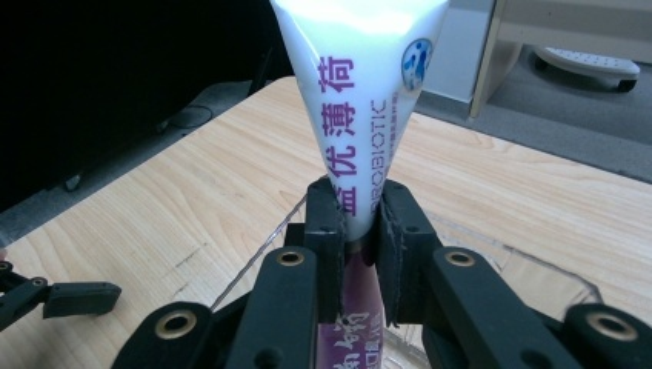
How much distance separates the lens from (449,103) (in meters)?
1.360

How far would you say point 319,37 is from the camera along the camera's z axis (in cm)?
6.9

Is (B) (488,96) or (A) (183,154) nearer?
(A) (183,154)

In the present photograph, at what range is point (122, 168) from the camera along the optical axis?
133.7 centimetres

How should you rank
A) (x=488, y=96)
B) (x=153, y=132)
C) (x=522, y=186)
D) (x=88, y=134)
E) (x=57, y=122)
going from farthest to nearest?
(x=153, y=132) → (x=488, y=96) → (x=88, y=134) → (x=57, y=122) → (x=522, y=186)

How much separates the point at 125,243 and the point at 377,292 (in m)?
0.268

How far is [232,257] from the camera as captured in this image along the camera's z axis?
26.8 cm

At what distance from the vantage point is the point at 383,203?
91 millimetres

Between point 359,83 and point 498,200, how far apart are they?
0.849 ft

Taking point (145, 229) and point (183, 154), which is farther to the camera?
point (183, 154)

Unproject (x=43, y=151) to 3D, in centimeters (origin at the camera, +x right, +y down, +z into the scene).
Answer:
(-92.9, -10.8, 109.4)

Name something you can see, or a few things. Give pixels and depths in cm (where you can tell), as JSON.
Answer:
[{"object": "white tube", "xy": [362, 116], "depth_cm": 7.5}, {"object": "open container", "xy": [492, 260]}]

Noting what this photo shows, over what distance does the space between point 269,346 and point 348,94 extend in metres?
0.051

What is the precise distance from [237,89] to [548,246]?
1.644 meters

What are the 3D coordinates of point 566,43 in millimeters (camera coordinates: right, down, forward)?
(741, -432, 1019)

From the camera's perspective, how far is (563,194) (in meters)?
0.284

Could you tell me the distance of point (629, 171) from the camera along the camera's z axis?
1.066m

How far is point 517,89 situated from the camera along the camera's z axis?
1458 mm
